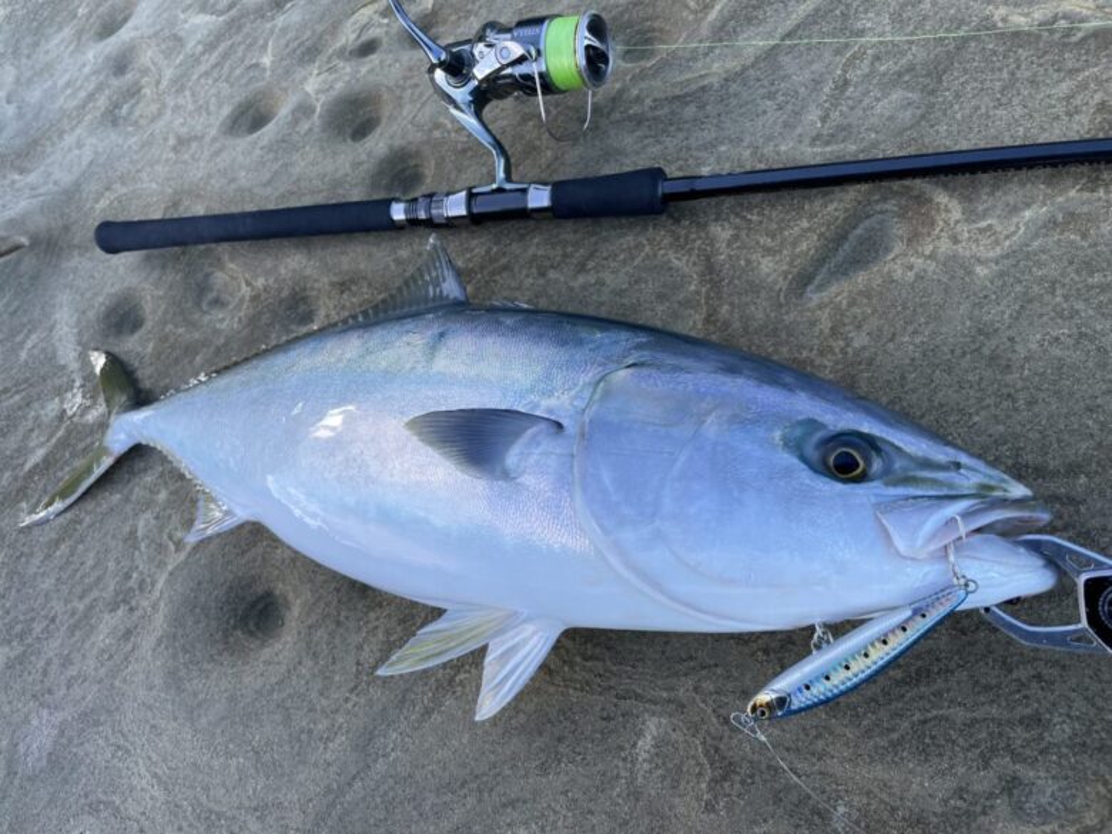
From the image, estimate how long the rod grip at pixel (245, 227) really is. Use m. around 0.316 metres
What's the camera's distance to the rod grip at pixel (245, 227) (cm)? Looks like 106.7 centimetres.
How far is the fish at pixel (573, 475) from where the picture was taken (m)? 0.675 metres, roughly.
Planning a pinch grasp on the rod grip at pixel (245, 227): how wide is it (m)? My estimate is 0.028 metres.
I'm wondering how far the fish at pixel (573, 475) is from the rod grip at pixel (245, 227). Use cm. About 57.6 centimetres.
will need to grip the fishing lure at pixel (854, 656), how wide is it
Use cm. About 2.9 centimetres.
